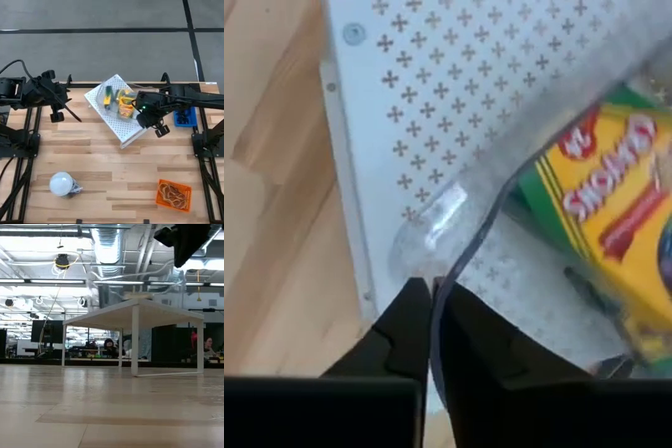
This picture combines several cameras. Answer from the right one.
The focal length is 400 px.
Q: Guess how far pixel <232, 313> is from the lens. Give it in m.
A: 0.301 m
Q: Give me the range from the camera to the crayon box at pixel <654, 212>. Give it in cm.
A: 17.9 cm
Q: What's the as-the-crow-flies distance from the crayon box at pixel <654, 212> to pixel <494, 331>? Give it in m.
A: 0.131 m
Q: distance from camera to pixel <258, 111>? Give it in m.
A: 0.286 m
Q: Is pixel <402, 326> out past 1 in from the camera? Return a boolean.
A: true
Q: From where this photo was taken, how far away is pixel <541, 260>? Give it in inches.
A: 7.7 in
